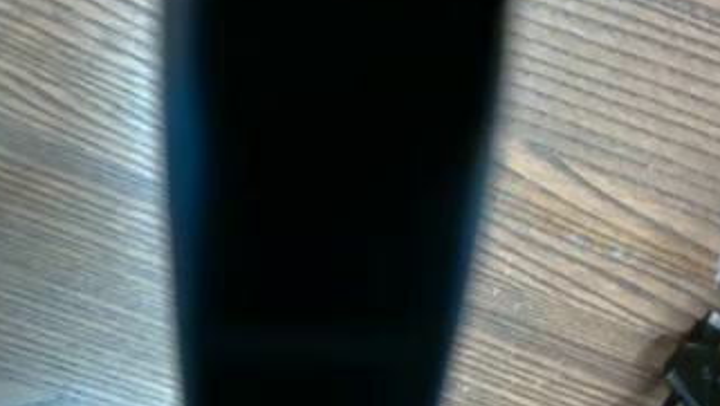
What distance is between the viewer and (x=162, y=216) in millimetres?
274

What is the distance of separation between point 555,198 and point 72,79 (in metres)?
0.21

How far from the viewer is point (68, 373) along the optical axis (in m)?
0.27

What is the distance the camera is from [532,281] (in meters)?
0.33

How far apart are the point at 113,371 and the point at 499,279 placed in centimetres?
16.8

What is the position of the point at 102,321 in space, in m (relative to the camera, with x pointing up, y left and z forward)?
(-0.046, 0.100, 0.271)

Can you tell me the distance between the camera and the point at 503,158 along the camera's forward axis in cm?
32.1

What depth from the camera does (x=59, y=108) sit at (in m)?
0.26

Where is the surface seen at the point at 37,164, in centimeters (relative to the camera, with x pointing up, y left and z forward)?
(1.4, 11.9, 25.6)

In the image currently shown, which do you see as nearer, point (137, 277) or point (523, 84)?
point (137, 277)

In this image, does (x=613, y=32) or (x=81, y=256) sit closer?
(x=81, y=256)

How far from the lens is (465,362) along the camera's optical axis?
327 mm

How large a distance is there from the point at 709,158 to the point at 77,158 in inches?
11.06

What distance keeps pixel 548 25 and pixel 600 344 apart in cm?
14.6

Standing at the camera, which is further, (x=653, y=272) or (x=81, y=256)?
(x=653, y=272)

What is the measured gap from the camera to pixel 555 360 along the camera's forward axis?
34.2 cm

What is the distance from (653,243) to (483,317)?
89mm

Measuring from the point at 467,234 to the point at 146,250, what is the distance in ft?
0.45

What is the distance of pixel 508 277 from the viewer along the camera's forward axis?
329 millimetres

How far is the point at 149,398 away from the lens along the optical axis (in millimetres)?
281

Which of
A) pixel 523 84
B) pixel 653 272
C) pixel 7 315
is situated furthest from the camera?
pixel 653 272

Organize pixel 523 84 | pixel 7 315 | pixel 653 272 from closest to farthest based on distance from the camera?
1. pixel 7 315
2. pixel 523 84
3. pixel 653 272

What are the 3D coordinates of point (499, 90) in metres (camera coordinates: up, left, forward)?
(0.047, -0.057, 0.320)
